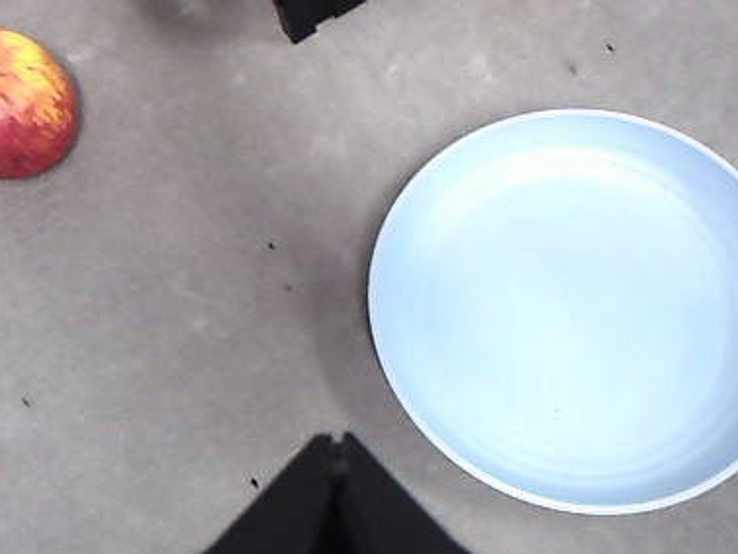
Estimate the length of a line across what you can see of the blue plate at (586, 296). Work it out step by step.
Physical size ≈ 19.8 cm
Edge pixels: (588, 110), (588, 511)
Size in the image = 511 - 110 = 401 px
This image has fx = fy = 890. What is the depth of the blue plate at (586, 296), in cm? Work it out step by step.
Distance = focal length × physical size / size in the image = 890 × 19.8 / 401 = 43.9 cm
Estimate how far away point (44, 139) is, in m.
0.460
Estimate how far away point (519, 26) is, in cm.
50.2
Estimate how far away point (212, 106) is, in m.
0.502
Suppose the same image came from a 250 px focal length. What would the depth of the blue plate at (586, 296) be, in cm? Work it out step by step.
Distance = focal length × physical size / size in the image = 250 × 19.8 / 401 = 12.3 cm
